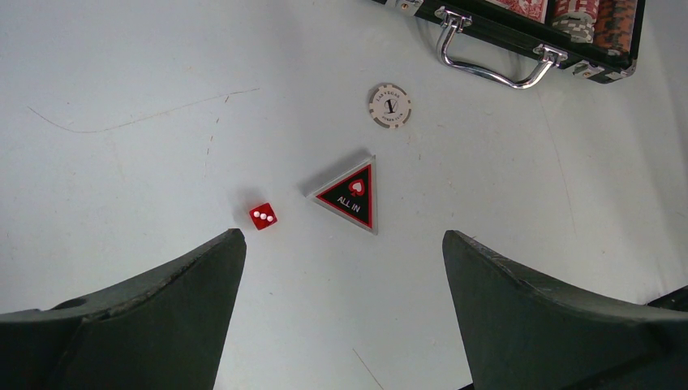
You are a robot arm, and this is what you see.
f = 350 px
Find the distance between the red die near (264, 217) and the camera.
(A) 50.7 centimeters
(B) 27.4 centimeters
(B)
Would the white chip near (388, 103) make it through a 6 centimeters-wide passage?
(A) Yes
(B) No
(A)
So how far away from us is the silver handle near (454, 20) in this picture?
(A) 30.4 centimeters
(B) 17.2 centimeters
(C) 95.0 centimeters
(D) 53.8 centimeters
(A)
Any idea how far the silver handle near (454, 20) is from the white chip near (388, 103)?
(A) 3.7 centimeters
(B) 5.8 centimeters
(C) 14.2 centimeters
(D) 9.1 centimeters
(D)
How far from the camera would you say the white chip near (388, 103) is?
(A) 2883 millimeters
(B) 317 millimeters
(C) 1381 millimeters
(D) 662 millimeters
(B)
